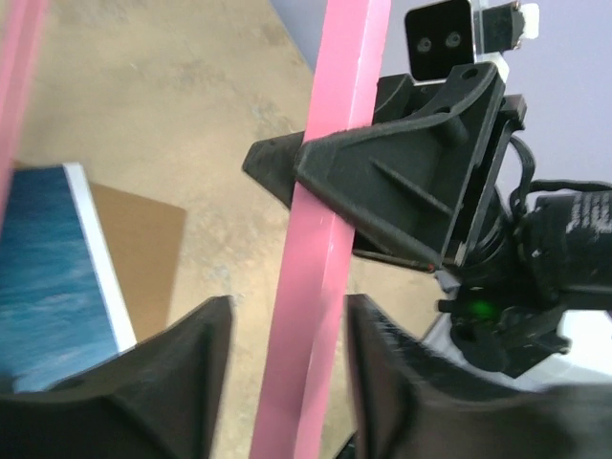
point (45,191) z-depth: 41.5 centimeters
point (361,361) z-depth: 11.7 centimeters
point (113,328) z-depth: 41.9 centimeters
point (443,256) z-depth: 17.7 centimeters
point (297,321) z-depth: 15.9 centimeters
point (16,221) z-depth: 39.5 centimeters
